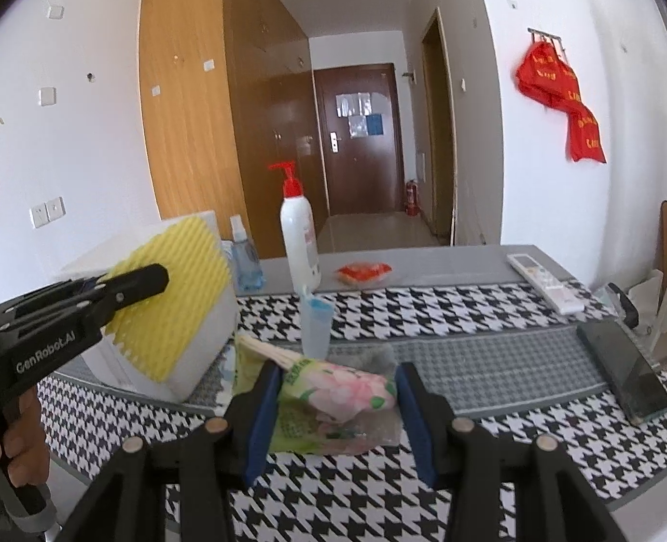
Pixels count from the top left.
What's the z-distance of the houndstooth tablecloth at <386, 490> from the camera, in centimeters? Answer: The depth of the houndstooth tablecloth at <386, 490> is 16.5 centimeters.
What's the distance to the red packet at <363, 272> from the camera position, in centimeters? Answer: Looking through the camera, the red packet at <363, 272> is about 44.5 centimeters away.
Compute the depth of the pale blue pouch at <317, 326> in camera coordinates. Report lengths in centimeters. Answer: Looking through the camera, the pale blue pouch at <317, 326> is about 24.3 centimeters away.
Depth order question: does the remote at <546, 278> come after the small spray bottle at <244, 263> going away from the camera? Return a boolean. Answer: false
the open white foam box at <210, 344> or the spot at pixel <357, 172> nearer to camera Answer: Comparing the open white foam box at <210, 344> and the spot at pixel <357, 172>, the smaller distance from the camera belongs to the open white foam box at <210, 344>.
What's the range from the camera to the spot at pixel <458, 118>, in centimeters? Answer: From the viewpoint of this photo, the spot at pixel <458, 118> is 163.3 centimeters away.
